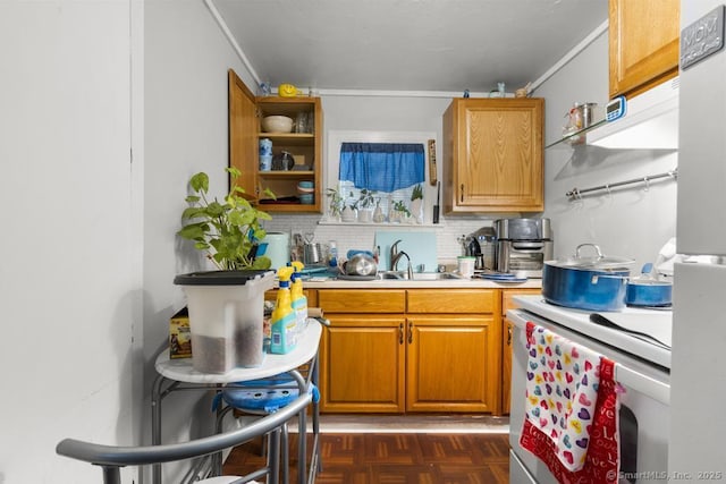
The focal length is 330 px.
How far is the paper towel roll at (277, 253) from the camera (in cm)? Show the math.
Edges: (275, 231), (276, 270)
Real size ~ 25.9 cm
Size in pixels = sqrt((276 - 275)**2 + (270 - 231)**2) = 39 px
Distance from the camera = focal length * real size / size in pixels = 330 * 25.9 / 39 = 219.2 cm
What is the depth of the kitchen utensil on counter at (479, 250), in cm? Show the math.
Edges: (480, 227), (480, 269)
Real size ~ 35.5 cm
Size in pixels = 269 - 227 = 42 px
Distance from the camera = focal length * real size / size in pixels = 330 * 35.5 / 42 = 278.9 cm
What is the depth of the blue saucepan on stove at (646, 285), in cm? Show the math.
Edges: (627, 285), (672, 286)
Real size ~ 15.4 cm
Size in pixels = sqrt((672 - 627)**2 + (286 - 285)**2) = 45 px
Distance from the camera = focal length * real size / size in pixels = 330 * 15.4 / 45 = 112.9 cm
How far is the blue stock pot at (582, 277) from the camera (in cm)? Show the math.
Edges: (542, 275), (630, 275)
Real size ~ 28.7 cm
Size in pixels = 630 - 542 = 88 px
Distance from the camera = focal length * real size / size in pixels = 330 * 28.7 / 88 = 107.6 cm
